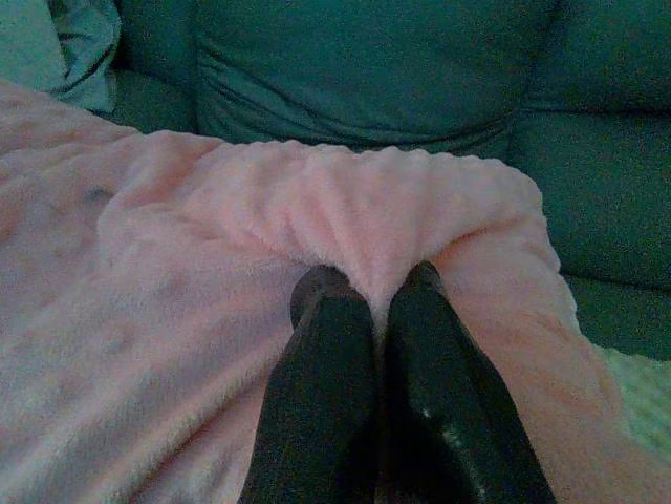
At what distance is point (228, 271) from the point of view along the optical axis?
0.108 m

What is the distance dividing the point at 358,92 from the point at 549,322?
0.495 meters

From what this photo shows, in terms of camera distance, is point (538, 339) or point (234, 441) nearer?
point (234, 441)

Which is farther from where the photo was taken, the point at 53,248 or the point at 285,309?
the point at 53,248

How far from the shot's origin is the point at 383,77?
54.0cm

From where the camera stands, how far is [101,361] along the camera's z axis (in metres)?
0.093

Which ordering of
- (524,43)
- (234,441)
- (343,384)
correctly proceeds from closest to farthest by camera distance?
(343,384), (234,441), (524,43)

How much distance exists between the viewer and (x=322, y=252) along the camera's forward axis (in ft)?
0.322

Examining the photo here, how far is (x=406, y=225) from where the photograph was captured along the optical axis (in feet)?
0.341

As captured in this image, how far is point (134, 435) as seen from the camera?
0.260ft

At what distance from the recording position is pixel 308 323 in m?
0.070

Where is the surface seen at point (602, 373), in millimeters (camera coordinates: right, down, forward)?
(67, 31, 106)

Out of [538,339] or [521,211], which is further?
[521,211]

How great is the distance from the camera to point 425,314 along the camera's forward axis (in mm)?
71

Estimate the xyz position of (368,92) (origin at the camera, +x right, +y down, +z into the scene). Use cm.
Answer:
(4.3, -20.2, 55.0)

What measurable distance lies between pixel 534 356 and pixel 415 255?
0.121 ft

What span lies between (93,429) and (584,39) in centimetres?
63.9

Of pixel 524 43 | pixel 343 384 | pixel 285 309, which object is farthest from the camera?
pixel 524 43

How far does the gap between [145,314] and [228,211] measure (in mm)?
40

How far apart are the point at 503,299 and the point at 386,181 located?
4.7 cm

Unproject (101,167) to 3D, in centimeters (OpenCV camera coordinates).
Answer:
(-9.5, -3.3, 17.1)

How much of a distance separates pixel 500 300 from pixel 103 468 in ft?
0.317

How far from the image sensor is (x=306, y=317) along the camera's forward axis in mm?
73
